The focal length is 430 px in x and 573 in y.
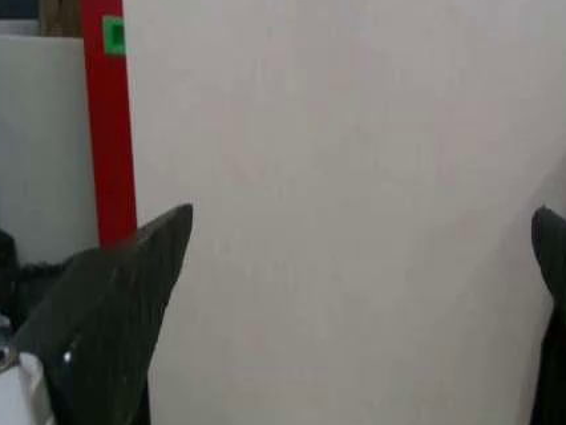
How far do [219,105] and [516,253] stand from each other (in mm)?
330

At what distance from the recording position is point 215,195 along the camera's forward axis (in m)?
0.498

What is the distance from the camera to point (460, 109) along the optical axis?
400 mm

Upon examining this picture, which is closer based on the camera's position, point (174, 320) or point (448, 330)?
point (448, 330)

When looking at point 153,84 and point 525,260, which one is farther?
point 153,84

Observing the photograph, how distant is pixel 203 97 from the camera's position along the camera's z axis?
47.7cm

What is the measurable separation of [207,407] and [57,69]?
1.577 ft

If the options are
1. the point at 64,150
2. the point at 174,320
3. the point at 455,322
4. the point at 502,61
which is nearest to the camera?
the point at 502,61

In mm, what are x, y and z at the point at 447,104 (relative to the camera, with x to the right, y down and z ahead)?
(160, -79, 403)

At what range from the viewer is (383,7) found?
40.3 cm

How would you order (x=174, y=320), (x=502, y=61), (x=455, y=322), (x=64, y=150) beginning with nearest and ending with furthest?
(x=502, y=61), (x=455, y=322), (x=174, y=320), (x=64, y=150)

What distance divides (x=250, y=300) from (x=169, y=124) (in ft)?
0.581

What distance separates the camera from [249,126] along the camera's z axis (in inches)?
18.45

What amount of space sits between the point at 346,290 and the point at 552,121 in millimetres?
242

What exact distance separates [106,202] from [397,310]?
0.475 m

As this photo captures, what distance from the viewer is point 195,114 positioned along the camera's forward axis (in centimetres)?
48.4

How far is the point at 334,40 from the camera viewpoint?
0.424 metres

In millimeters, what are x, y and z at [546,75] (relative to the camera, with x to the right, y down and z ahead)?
(242, -95, 371)

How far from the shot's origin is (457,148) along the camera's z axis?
40.8 cm

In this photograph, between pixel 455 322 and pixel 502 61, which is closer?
pixel 502 61

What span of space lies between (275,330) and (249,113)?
19.1 centimetres

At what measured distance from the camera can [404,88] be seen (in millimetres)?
412

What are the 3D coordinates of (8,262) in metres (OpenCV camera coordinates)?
(-0.470, 0.065, 0.786)
